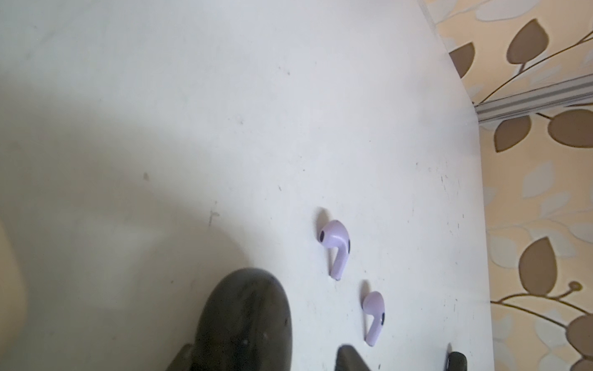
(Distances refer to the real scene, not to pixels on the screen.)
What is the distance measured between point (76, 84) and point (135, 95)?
1.6 centimetres

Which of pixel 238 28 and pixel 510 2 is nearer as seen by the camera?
pixel 238 28

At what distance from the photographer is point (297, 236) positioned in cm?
14.4

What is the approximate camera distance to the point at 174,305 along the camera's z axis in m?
0.089

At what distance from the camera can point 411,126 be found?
312mm

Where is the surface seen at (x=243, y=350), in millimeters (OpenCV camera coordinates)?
(-16, 45, 78)

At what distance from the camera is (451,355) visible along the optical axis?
1.068 ft

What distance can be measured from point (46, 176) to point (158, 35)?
59 mm

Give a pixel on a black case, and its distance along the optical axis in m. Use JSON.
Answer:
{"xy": [242, 355], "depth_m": 0.077}

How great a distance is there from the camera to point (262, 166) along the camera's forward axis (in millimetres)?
130

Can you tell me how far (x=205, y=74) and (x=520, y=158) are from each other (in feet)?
2.500

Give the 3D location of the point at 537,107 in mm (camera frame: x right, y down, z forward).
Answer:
(507, -151, 658)

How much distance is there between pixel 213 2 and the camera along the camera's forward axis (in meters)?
0.119

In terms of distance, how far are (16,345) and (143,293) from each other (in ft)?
0.100

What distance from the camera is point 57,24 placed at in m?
0.073

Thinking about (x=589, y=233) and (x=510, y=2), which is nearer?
(x=510, y=2)

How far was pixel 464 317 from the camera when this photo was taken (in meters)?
0.409
